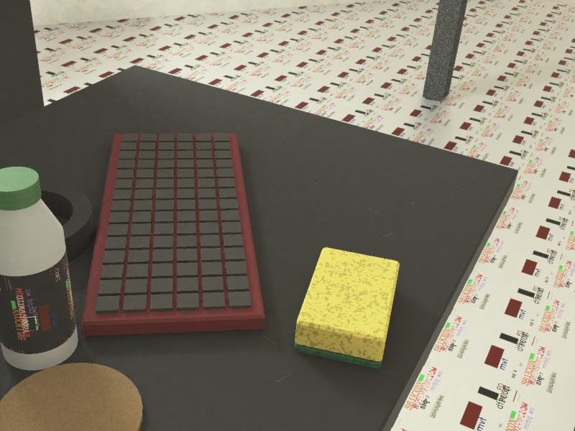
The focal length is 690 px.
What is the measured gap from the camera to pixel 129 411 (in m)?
0.434

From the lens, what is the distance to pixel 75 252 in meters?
0.567

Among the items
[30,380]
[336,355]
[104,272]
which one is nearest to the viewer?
[30,380]

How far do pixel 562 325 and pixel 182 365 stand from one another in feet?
4.890

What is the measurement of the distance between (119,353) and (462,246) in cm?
31.4

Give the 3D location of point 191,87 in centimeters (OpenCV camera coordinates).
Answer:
(-12.2, -16.3, 88.4)

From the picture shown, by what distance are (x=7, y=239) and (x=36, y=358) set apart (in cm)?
9.3

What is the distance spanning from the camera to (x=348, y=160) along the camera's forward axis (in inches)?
29.33

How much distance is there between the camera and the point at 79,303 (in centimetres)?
52.3

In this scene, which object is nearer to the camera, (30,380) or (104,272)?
(30,380)

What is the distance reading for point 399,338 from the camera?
51.3 centimetres

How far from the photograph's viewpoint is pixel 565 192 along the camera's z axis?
2323 mm

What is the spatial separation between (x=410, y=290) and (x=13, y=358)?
30.2cm

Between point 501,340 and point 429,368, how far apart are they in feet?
0.720

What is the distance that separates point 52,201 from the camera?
61.4cm

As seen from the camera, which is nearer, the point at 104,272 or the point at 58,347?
the point at 58,347

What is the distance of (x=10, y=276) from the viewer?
42.1cm

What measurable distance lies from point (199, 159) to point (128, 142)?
0.079 metres

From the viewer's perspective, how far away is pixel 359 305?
1.634ft

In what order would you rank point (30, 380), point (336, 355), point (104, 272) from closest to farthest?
point (30, 380)
point (336, 355)
point (104, 272)

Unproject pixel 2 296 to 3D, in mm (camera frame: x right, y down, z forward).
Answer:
(-177, 50, 431)

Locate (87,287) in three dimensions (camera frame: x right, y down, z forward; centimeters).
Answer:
(-15.6, 5.6, 54.0)
